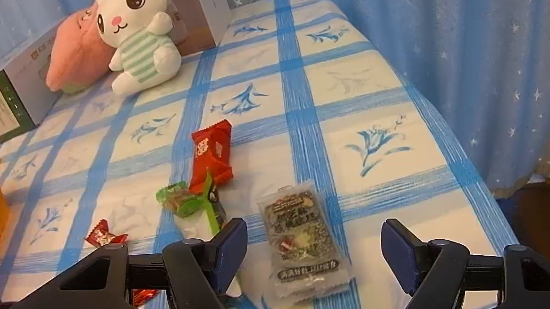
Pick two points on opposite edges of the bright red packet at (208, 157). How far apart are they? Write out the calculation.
Physical size: about 3.1 cm
Edges: (193, 157), (229, 157)
Size in pixels = 229 - 193 = 36 px
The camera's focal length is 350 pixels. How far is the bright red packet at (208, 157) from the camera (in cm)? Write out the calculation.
Depth = focal length * physical size / size in pixels = 350 * 3.1 / 36 = 30.1 cm
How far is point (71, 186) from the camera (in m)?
0.341
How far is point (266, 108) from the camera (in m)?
0.361
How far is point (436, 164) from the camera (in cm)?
26.0
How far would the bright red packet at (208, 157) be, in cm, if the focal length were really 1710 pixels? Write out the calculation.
Depth = focal length * physical size / size in pixels = 1710 * 3.1 / 36 = 147.2 cm
